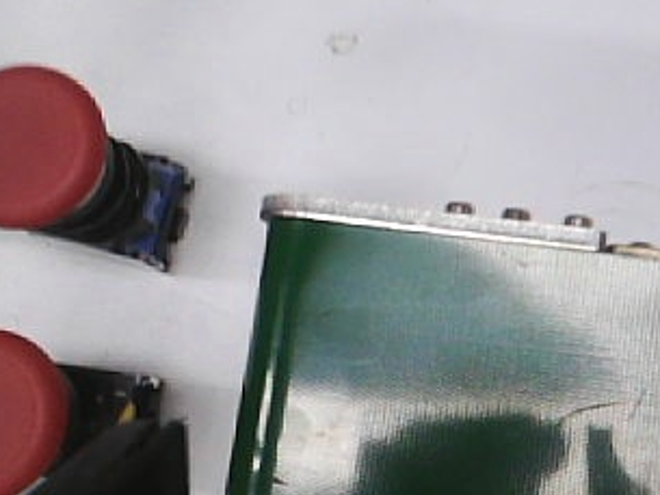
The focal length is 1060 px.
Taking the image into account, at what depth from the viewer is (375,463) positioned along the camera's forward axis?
23.4 cm

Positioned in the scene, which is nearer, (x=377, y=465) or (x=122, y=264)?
(x=377, y=465)

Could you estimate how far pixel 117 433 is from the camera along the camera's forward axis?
10.9cm

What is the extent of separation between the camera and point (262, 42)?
1.077 ft

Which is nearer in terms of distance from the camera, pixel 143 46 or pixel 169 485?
pixel 169 485

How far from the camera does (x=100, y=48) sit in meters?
0.335

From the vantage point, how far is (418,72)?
0.319 meters

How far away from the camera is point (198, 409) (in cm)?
30.9

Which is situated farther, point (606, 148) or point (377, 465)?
point (606, 148)

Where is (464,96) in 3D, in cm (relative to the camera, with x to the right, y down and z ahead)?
(4.0, -4.6, 31.6)

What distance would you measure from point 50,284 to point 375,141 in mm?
102

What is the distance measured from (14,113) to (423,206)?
0.115 metres

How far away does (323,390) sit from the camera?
0.238 m

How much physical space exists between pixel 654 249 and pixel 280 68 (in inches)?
5.48

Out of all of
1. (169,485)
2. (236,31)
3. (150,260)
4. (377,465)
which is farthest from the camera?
(236,31)

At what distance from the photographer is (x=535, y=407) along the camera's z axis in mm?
230

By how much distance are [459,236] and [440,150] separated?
80 mm

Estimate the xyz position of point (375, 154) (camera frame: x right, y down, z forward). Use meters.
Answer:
(0.013, -0.028, 0.316)

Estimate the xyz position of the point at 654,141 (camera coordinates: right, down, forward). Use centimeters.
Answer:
(9.5, -3.1, 30.4)

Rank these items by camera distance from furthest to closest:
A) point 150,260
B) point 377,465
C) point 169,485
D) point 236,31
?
1. point 236,31
2. point 150,260
3. point 377,465
4. point 169,485

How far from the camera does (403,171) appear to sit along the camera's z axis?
0.314 meters

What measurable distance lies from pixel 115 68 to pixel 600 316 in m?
0.175

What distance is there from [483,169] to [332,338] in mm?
94
